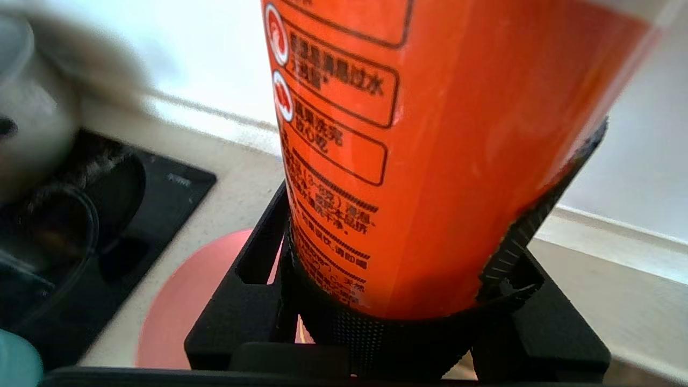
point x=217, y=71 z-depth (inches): 16.1
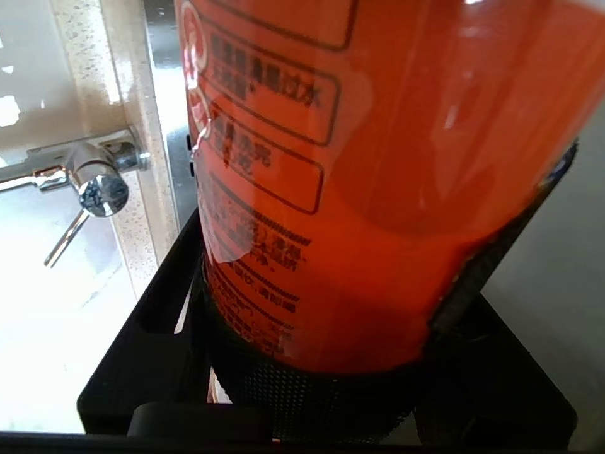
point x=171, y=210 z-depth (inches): 17.7
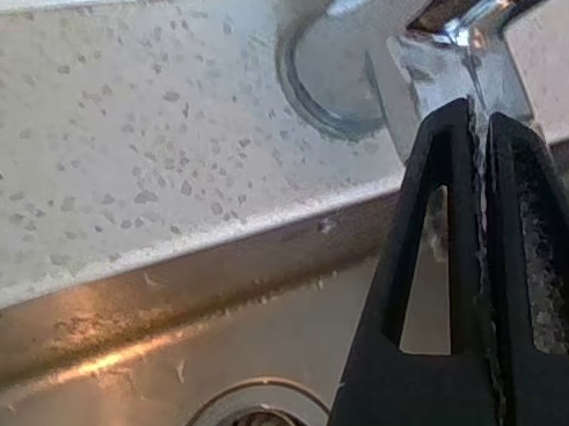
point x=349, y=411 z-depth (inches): 3.1
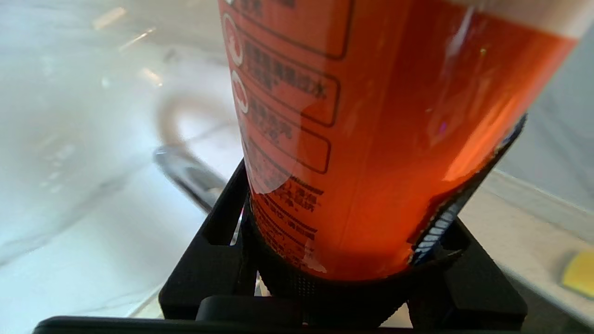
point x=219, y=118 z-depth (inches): 18.3
